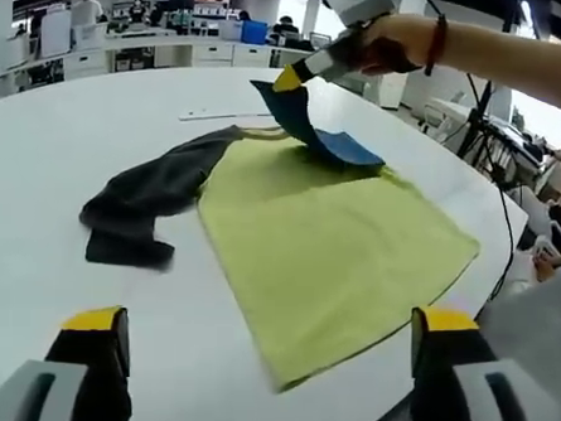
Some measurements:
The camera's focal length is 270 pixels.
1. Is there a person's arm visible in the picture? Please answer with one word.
Yes
2. What's the depth to pixel (396, 24)?
Approximately 19.9 cm.
3. From where this photo was taken, how far away is pixel (150, 208)?
Approximately 28.1 cm.
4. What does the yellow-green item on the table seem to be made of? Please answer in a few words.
Soft fabric
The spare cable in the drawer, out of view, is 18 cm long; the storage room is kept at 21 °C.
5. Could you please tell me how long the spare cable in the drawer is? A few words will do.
18 cm long
6. For my depth test, please say which of pixel (156, 144) and the T-shirt @ (330, 237) is the farther object.
Pixel (156, 144).
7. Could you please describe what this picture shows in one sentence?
A yellow-green shirt with dark sleeves is spread on a white table in an office or lab, while a hand-held gripper lifts one of its sleeves.
8. Is pixel (425, 369) nearer the camera than pixel (207, 290), or is it the reverse?
Pixel (425, 369).
